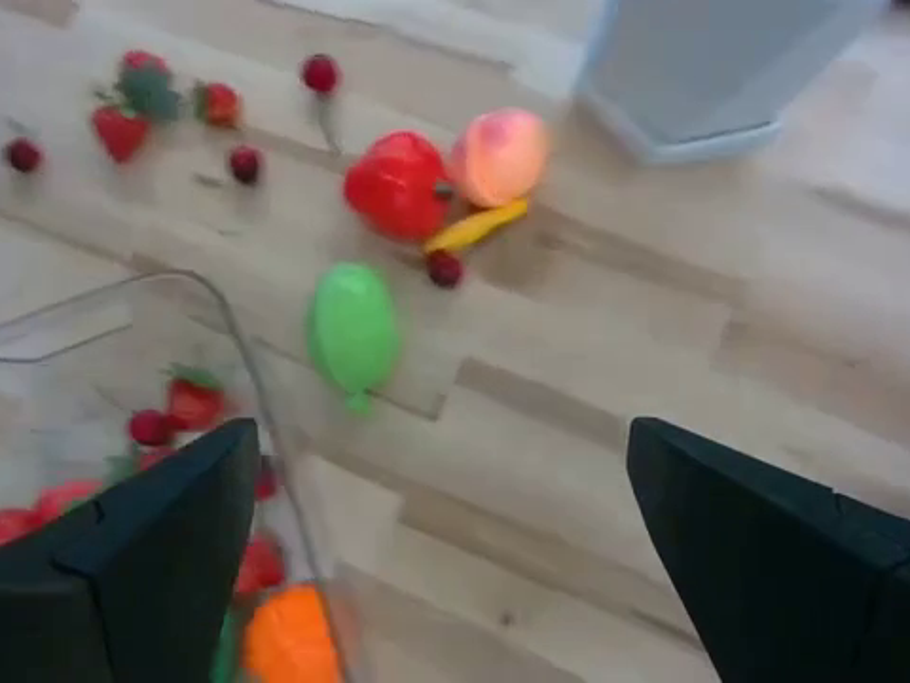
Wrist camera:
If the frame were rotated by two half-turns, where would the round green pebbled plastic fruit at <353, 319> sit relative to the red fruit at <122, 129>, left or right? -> Right
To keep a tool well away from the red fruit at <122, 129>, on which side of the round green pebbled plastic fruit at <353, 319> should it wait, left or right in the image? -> Right
